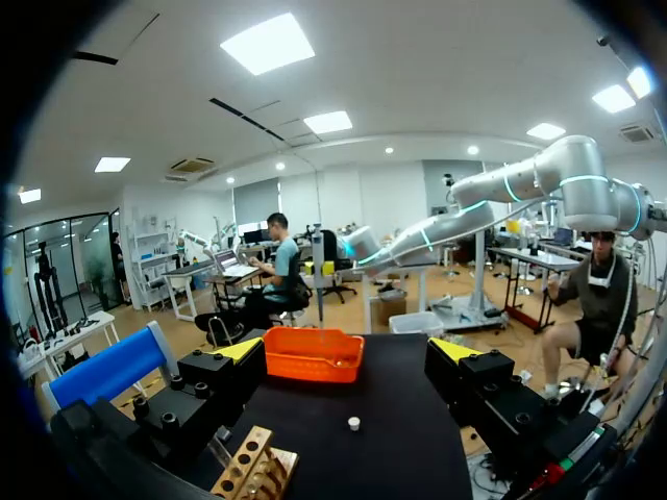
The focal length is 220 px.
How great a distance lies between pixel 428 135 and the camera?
314.4 cm

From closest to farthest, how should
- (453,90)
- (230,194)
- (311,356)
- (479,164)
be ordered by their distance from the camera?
1. (311,356)
2. (453,90)
3. (479,164)
4. (230,194)

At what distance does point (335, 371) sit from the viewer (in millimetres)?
492

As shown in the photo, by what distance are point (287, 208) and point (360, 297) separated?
135.32 inches

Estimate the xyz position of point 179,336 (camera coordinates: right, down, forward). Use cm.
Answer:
(-212.2, 98.7, 214.6)

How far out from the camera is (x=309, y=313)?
278.8 cm

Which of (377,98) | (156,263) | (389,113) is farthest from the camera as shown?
(156,263)

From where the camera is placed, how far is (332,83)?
1765 mm

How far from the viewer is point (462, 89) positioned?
5.501 ft

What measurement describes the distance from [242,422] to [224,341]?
3.643 feet

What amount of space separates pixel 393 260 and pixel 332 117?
266.8 centimetres

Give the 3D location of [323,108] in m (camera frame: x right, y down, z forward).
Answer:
(-0.265, -1.935, 2.333)

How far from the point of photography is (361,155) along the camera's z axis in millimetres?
4315

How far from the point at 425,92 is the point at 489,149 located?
8.756 feet

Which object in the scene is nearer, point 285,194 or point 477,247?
point 477,247

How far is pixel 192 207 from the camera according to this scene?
4.46 metres

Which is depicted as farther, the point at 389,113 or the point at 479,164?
the point at 479,164

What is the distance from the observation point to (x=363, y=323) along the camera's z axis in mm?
2423

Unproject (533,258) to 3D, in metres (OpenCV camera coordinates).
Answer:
(1.785, -0.016, 1.532)

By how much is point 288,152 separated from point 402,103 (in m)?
2.25

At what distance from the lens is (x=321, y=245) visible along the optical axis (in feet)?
1.62

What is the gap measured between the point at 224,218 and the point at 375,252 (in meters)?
6.22

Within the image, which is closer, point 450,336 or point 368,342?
point 368,342
